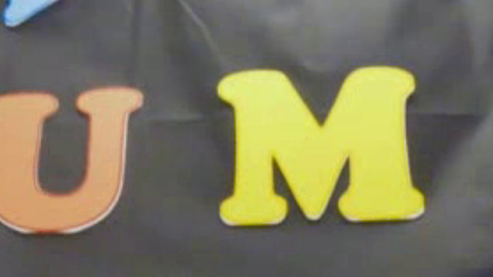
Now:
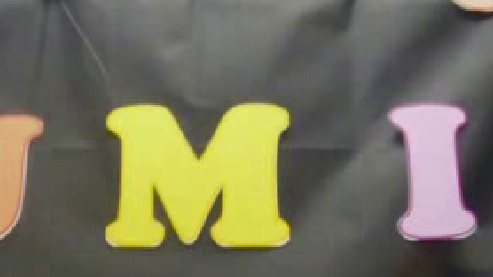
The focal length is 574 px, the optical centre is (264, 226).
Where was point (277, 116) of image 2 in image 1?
[401, 80]
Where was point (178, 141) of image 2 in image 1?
[297, 108]
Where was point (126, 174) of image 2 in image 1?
[242, 146]
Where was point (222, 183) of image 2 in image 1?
[348, 152]
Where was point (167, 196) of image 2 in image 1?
[289, 167]
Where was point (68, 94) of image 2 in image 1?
[170, 65]
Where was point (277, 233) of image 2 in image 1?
[411, 204]
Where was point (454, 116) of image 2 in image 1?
out of view
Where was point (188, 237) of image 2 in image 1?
[314, 211]
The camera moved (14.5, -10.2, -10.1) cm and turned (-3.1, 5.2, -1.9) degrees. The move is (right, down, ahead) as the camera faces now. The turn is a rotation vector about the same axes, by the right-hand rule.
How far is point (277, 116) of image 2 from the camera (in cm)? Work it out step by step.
Same point in image 1: (401, 80)
Lens distortion: too large to triangulate
Depth by eye ≈ 109.0 cm
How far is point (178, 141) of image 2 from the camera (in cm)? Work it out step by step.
Same point in image 1: (297, 108)
Lens distortion: too large to triangulate
Depth by eye ≈ 107.8 cm
